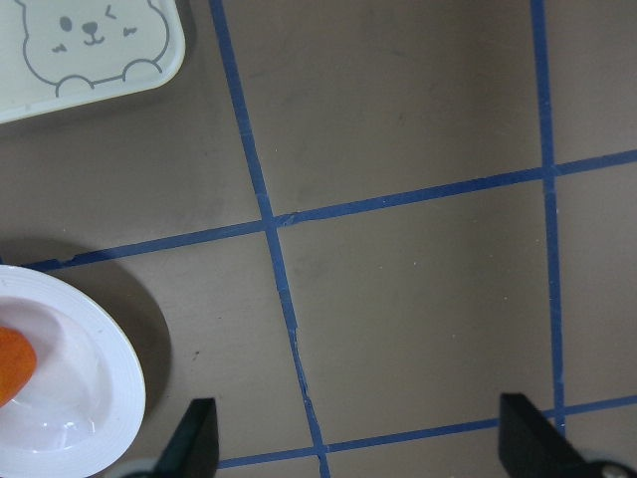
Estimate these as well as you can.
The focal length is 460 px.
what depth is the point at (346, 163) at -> 38.2 centimeters
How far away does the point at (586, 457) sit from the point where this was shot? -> 46.8 centimeters
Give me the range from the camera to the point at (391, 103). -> 36.7 centimeters
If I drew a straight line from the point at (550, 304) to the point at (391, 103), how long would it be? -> 23.1 centimeters
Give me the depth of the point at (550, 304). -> 41.8 centimeters
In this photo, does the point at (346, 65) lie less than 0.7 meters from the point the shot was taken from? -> yes
